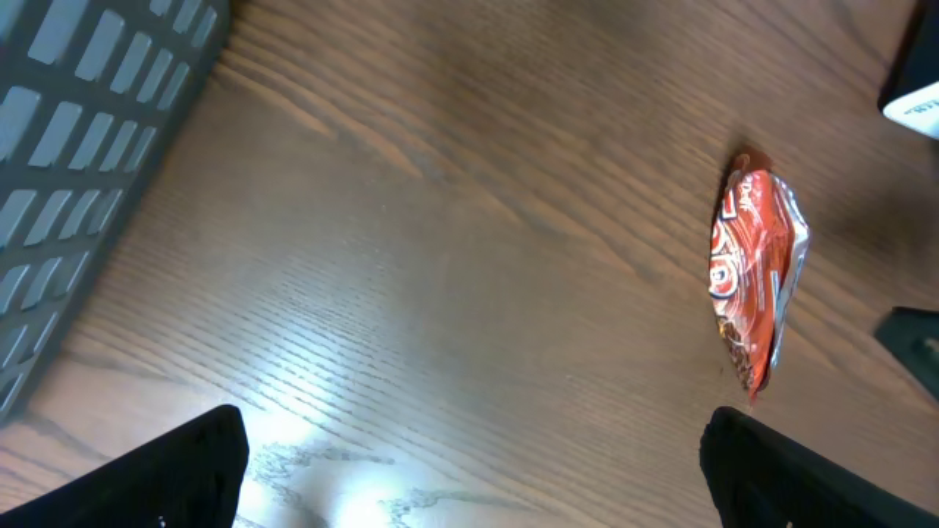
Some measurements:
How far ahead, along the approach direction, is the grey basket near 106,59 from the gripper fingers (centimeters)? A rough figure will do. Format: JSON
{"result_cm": 13}

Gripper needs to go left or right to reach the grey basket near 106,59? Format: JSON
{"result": "left"}

